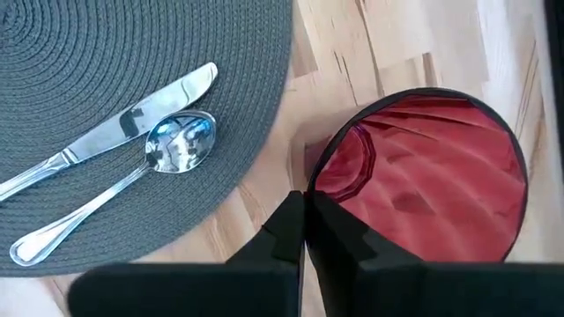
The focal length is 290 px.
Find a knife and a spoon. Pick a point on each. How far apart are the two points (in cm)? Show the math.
Knife: at (136, 120), depth ≈ 19.5 cm
Spoon: at (181, 137), depth ≈ 18.3 cm
Gap in the image plane ≈ 3.8 cm
Depth gap = 19.5 - 18.3 = 1.2 cm
Distance = √(gap in the image plane² + depth gap²) = √(3.8² + 1.2²) = 4.0 cm
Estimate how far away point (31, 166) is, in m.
0.194
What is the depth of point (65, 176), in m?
0.199
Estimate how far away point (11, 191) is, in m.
0.191
